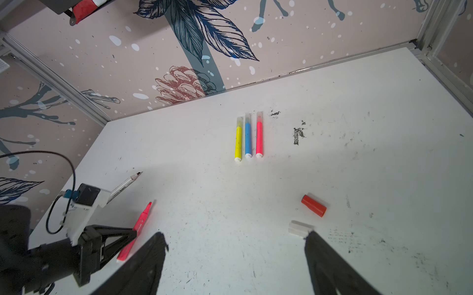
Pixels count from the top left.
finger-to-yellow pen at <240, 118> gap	404mm
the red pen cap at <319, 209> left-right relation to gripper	right
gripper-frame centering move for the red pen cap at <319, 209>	right 141mm, down 127mm
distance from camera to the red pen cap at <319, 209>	276mm
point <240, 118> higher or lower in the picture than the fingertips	higher
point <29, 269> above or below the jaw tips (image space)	below
